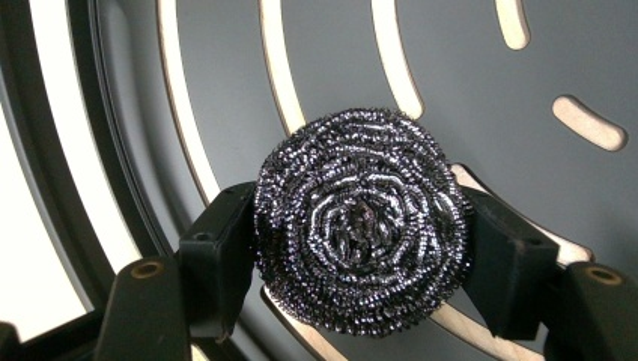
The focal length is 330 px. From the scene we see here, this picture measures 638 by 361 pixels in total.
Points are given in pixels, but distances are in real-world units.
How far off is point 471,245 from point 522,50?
0.253 ft

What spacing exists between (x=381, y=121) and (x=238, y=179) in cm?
7.1

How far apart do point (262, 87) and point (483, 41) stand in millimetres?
80

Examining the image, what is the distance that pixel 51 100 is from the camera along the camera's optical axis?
13.3cm

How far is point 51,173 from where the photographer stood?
136mm

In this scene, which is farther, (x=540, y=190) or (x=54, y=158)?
(x=54, y=158)

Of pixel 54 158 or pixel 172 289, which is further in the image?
pixel 54 158

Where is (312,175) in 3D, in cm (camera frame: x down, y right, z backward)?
(-0.1, -0.1, -7.2)

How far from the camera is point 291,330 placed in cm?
12.8

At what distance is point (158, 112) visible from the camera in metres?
0.128

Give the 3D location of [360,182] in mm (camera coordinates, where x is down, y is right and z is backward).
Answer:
(1, 9, -68)

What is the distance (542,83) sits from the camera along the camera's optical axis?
0.110 m

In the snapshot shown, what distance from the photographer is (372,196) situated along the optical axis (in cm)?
6.7

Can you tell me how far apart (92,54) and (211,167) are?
66 mm

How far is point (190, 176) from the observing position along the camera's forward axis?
12.9 cm

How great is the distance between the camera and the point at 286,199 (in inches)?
2.84

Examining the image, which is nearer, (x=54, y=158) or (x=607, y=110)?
(x=607, y=110)

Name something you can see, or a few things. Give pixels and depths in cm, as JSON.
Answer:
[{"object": "round steel-wool scourer", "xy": [361, 221], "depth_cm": 6.6}]
